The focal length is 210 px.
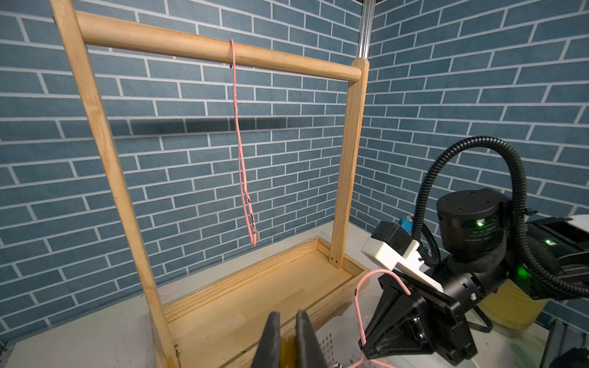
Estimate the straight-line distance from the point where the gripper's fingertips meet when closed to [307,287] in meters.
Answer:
0.56

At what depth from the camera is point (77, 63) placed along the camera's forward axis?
0.22 m

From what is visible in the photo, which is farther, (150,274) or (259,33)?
(259,33)

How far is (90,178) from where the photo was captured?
48.8cm

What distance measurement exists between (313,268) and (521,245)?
0.53m

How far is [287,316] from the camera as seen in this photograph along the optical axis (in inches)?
20.86

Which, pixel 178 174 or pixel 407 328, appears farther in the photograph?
pixel 178 174

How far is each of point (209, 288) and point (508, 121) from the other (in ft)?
3.00

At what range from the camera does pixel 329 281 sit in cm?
63.9

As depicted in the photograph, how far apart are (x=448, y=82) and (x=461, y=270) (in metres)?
0.64

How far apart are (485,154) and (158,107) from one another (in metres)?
0.92

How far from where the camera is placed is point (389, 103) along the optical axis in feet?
2.63

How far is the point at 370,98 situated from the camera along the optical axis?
0.86 m

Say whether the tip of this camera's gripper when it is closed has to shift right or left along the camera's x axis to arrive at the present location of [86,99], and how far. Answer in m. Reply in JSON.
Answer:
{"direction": "left", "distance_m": 0.229}

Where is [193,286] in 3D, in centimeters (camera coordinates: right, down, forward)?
(-28.7, 25.4, 62.7)

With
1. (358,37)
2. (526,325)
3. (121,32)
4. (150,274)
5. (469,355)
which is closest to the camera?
(469,355)

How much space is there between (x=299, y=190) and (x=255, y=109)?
0.36 metres

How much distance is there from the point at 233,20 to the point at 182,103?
0.820 feet

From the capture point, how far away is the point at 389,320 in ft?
0.81

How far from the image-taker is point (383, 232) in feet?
0.81

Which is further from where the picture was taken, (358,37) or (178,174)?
(358,37)

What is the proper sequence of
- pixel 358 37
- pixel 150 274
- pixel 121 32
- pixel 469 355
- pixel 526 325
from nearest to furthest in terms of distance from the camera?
pixel 469 355 → pixel 121 32 → pixel 150 274 → pixel 526 325 → pixel 358 37

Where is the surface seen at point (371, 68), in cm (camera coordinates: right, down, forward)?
(33.6, -48.5, 83.1)

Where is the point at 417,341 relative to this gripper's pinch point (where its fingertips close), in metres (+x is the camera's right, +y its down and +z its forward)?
(0.153, 0.108, 0.147)

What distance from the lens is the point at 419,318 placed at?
0.24 meters

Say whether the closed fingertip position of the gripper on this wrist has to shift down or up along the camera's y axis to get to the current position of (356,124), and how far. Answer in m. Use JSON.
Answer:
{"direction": "up", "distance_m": 0.226}

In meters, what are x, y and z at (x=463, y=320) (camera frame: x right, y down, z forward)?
(0.188, 0.123, 0.219)
